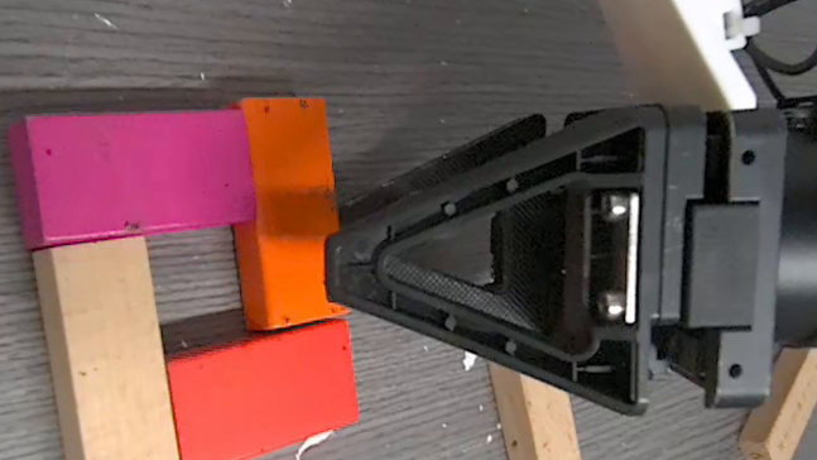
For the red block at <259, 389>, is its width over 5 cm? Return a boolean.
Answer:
false
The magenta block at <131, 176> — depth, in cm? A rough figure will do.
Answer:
around 21 cm
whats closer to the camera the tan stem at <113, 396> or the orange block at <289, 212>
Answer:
the tan stem
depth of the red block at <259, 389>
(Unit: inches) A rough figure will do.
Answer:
around 9 in
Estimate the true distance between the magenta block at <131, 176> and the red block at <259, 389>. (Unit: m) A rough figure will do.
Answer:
around 0.06 m
